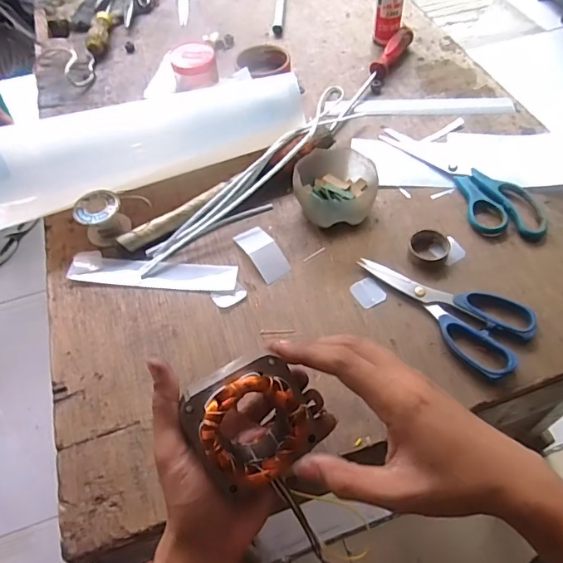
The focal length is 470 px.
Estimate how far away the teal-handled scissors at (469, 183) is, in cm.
56.2
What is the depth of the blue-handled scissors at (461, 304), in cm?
46.2
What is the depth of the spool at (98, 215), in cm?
52.8
